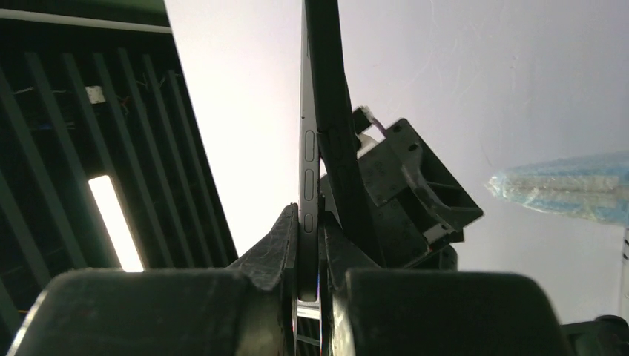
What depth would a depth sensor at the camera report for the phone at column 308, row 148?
Looks like 5 inches.
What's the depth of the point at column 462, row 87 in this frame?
I'd say 23 inches.
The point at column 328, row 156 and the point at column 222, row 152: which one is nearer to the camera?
It's the point at column 328, row 156.
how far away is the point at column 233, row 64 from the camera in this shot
Around 31 inches.
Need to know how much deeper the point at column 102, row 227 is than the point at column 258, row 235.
Just about 33 inches.
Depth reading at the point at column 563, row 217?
About 24 inches.
